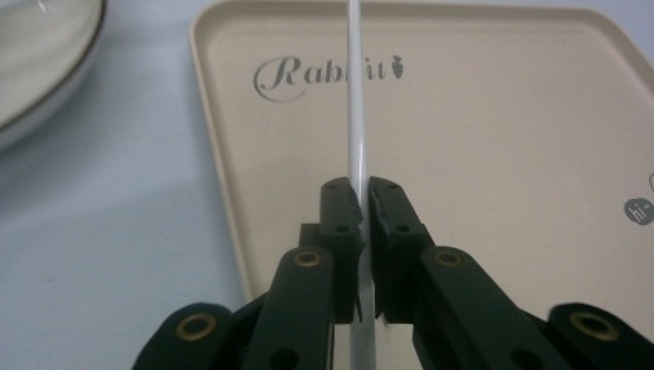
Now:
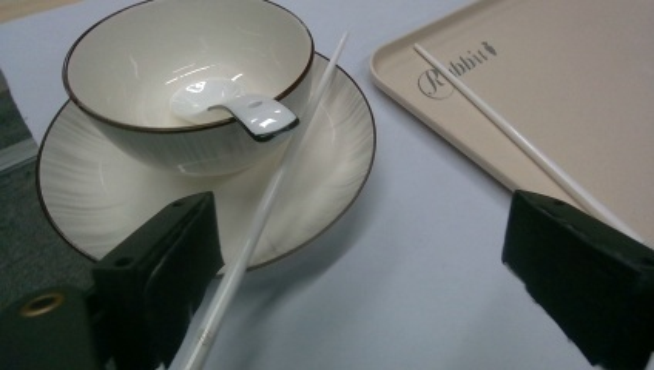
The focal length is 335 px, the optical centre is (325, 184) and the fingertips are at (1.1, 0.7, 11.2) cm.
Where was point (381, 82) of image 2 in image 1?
[194, 45]
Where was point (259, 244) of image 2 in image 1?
out of view
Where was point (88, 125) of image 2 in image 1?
out of view
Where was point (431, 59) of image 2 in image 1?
[303, 46]
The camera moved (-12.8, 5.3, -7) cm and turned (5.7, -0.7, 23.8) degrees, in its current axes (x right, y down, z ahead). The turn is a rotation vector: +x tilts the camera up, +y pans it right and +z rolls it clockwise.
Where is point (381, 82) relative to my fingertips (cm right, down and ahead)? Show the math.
Same point in image 1: (194, 45)
Lens distortion: small
With the camera's turn undone = (194, 45) rotated by (-5.7, 0.7, -23.8) degrees = (165, 143)
Disparity in x = 165 - 381 = -216 px
Pixels from centre = 165 - 325 = -160 px
Depth = (focal length * move right - pixels from centre * move ahead) / disparity = (335 * (-12.8) - (-160) * (-7)) / (-216) = (-4288 - 1120) / (-216) = -5408 / (-216) = 25.0 cm
Right of the camera = (x - centre x) * depth / focal length = (381 - 325) * 25.0 / 335 = 4.2 cm
Down from the camera = (y - centre y) * depth / focal length = (82 - 184) * 25.0 / 335 = -7.6 cm
Offset = (right, down, depth) - fingertips = (4.2, -7.6, 25.0) - (1.1, 0.7, 11.2) = (3.1, -8.3, 13.8) cm
Between the fingers? no
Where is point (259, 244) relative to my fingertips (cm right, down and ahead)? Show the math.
Same point in image 1: out of view, so can't triangulate
Estimated depth ≈ 17.3 cm
Right of the camera = (x - centre x) * depth / focal length = (259 - 325) * 17.3 / 335 = -3.4 cm
Down from the camera = (y - centre y) * depth / focal length = (244 - 184) * 17.3 / 335 = 3.1 cm
Offset = (right, down, depth) - fingertips = (-3.4, 3.1, 17.3) - (1.1, 0.7, 11.2) = (-4.5, 2.4, 6.1) cm
Between the fingers? no
